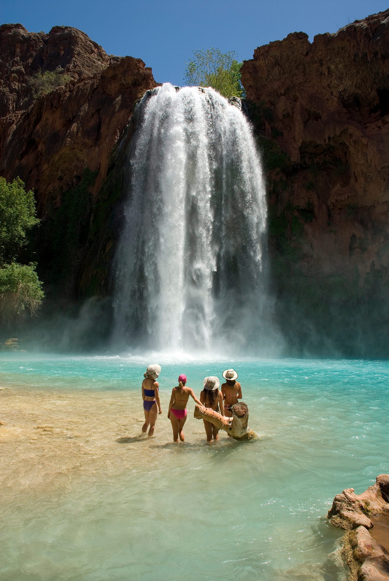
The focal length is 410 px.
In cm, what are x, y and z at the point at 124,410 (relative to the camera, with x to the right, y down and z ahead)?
(-129, 221, 762)

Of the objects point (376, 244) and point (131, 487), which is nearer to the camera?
point (131, 487)

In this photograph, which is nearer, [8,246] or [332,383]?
[332,383]

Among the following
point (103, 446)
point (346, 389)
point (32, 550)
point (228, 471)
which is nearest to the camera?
point (32, 550)

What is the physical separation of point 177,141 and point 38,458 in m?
17.7

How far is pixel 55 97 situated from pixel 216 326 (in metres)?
18.1

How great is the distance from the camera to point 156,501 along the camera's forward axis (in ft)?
12.7

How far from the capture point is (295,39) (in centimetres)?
2116

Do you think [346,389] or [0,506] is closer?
[0,506]

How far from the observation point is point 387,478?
3.64 metres

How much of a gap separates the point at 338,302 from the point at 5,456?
18906 mm

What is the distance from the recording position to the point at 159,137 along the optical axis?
20297mm

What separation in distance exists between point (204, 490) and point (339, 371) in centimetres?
1057

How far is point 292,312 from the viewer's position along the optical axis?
21.4m

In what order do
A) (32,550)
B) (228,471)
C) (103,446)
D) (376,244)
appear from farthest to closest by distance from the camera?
(376,244), (103,446), (228,471), (32,550)

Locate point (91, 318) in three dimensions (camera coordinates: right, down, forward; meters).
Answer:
(-5.36, 1.45, 21.39)

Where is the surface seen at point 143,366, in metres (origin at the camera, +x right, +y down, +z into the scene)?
(-1.76, 2.60, 14.12)

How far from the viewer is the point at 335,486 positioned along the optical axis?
4.17 meters

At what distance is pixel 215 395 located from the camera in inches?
232

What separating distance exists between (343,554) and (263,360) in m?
14.6

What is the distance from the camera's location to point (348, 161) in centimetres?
2128

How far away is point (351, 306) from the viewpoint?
830 inches

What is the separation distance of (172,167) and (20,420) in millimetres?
15460
